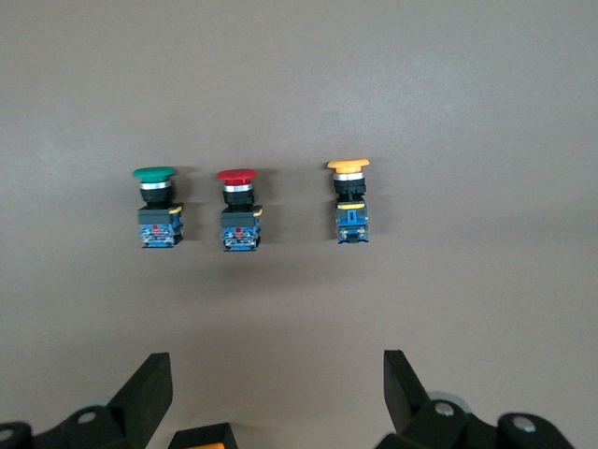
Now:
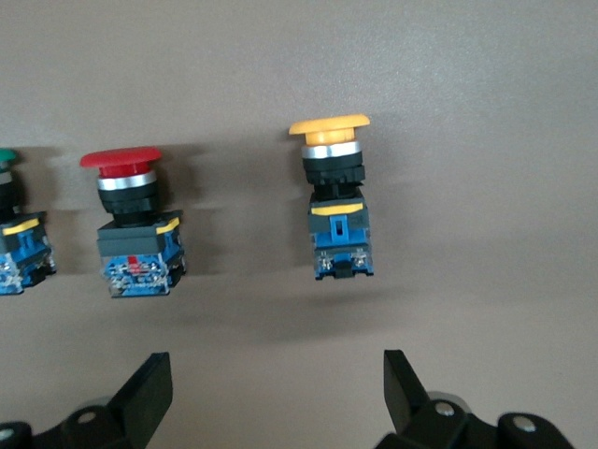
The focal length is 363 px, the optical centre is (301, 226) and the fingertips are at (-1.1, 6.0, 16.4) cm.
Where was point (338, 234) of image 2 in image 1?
[351, 219]
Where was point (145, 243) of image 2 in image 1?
[247, 221]
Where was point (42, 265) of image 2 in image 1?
[178, 233]
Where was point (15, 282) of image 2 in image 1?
[170, 240]
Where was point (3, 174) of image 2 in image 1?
[169, 181]
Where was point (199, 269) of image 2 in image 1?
[268, 240]
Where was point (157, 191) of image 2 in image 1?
[253, 193]
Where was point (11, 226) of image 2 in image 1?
[172, 209]
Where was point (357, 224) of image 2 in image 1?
[361, 215]
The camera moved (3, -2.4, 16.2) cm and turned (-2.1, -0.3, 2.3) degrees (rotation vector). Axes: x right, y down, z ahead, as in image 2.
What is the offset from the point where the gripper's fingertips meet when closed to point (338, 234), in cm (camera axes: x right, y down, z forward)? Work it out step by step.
Match in image 1: (351, 219)
Lens distortion: small
With the camera's turn undone = (351, 219) rotated by (2.1, 0.3, -2.3) degrees = (352, 204)
Parallax in y = 204 − 234 = -30 px
Pixels from centre = 204 − 226 = -22 px
Depth = (focal length × move down − pixels from centre × move ahead) / parallax = (363 × (-2.4) − (-22) × 16.2) / (-30) = (-871.2 − (-356.4)) / (-30) = -514.8 / (-30) = 17.2 cm
Right of the camera = (x − centre x) × depth / focal length = (338 − 301) × 17.2 / 363 = 1.8 cm
Down from the camera = (y − centre y) × depth / focal length = (234 − 226) × 17.2 / 363 = 0.4 cm
Offset = (right, down, depth) − fingertips = (1.8, 0.4, 17.2) − (-1.1, 6.0, 16.4) = (2.9, -5.6, 0.8) cm
Between the fingers? no
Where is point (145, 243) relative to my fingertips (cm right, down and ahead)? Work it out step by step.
Match in image 1: (247, 221)
Lens distortion: small
With the camera's turn undone = (247, 221) rotated by (2.1, 0.3, -2.3) degrees = (248, 210)
Parallax in x = 248 − 145 = 103 px
Pixels from centre = 248 − 301 = -53 px
Depth = (focal length × move right − pixels from centre × move ahead) / parallax = (363 × 3 − (-53) × 16.2) / 103 = (1089 − (-858.6)) / 103 = 1947.6 / 103 = 18.9 cm
Right of the camera = (x − centre x) × depth / focal length = (145 − 301) × 18.9 / 363 = -8.1 cm
Down from the camera = (y − centre y) × depth / focal length = (243 − 226) × 18.9 / 363 = 0.9 cm
Offset = (right, down, depth) − fingertips = (-8.1, 0.9, 18.9) − (-1.1, 6.0, 16.4) = (-7.0, -5.1, 2.5) cm
Between the fingers? no
